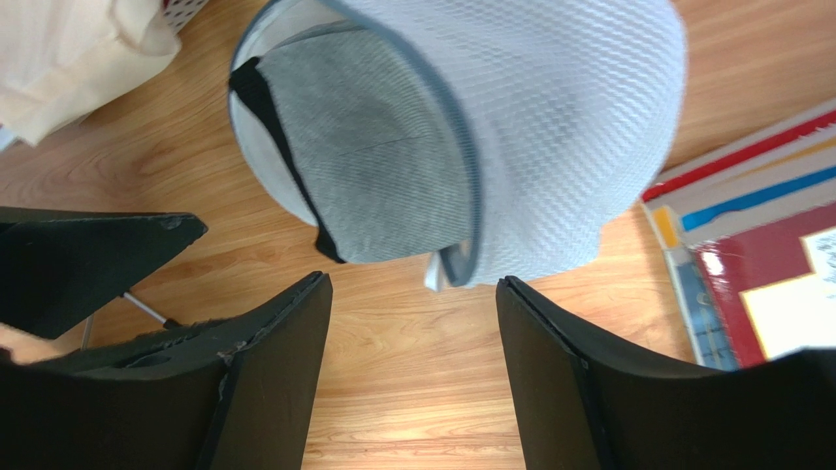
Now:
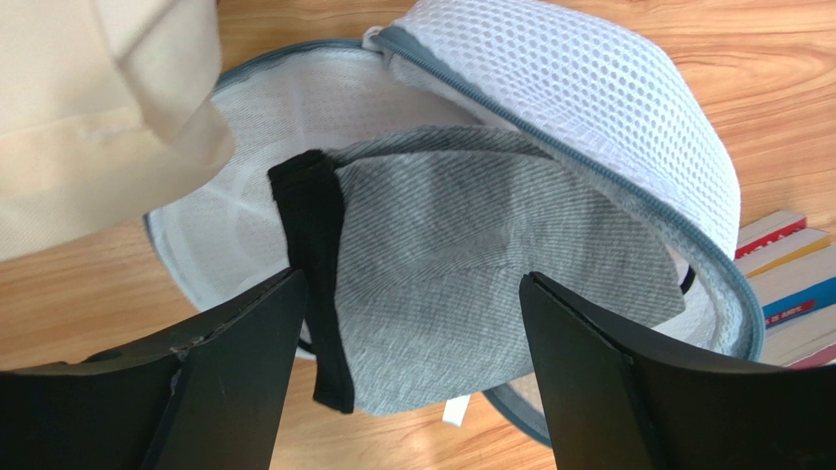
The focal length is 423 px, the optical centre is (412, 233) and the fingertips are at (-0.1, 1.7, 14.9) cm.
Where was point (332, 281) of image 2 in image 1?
[287, 149]
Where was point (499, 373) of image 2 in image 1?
[439, 235]
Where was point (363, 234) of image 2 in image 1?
[288, 109]
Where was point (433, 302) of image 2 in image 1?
[368, 168]
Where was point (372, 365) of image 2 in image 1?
[337, 219]
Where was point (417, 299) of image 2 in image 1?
[355, 165]
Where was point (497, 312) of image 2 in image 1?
[423, 177]
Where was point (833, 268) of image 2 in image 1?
out of view
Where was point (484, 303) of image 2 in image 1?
[411, 170]
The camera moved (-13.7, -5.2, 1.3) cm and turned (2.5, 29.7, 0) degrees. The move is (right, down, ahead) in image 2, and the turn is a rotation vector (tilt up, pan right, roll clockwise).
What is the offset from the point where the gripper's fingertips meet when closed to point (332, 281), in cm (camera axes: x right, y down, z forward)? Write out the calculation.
In image 1: (287, 149)
Lens distortion: small
Without the rotation = (287, 149) rotated by (-2.5, -29.7, 0) degrees = (-25, 140)
Disparity in x = -25 − 332 = -357 px
Pixels from centre = -25 − 412 = -437 px
Depth = (focal length × move right − pixels from centre × move ahead) ÷ disparity = (423 × (-13.7) − (-437) × 1.3) ÷ (-357) = (-5795.1 − (-568.1)) ÷ (-357) = -5227 ÷ (-357) = 14.6 cm
Right of the camera = (x − centre x) × depth ÷ focal length = (332 − 412) × 14.6 ÷ 423 = -2.8 cm
Down from the camera = (y − centre y) × depth ÷ focal length = (281 − 233) × 14.6 ÷ 423 = 1.7 cm
Offset = (right, down, depth) − fingertips = (-2.8, 1.7, 14.6) − (-0.1, 1.7, 14.9) = (-2.7, 0.0, -0.3) cm
Between the fingers? maybe
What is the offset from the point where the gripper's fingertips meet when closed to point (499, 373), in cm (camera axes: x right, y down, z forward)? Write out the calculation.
In image 1: (439, 235)
Lens distortion: small
Without the rotation = (439, 235) rotated by (-2.5, -29.7, 0) degrees = (205, 255)
Disparity in x = 205 − 499 = -294 px
Pixels from centre = 205 − 412 = -207 px
Depth = (focal length × move right − pixels from centre × move ahead) ÷ disparity = (423 × (-13.7) − (-207) × 1.3) ÷ (-294) = (-5795.1 − (-269.1)) ÷ (-294) = -5526 ÷ (-294) = 18.8 cm
Right of the camera = (x − centre x) × depth ÷ focal length = (499 − 412) × 18.8 ÷ 423 = 3.9 cm
Down from the camera = (y − centre y) × depth ÷ focal length = (373 − 233) × 18.8 ÷ 423 = 6.2 cm
Offset = (right, down, depth) − fingertips = (3.9, 6.2, 18.8) − (-0.1, 1.7, 14.9) = (4.0, 4.5, 3.9) cm
Between the fingers? no
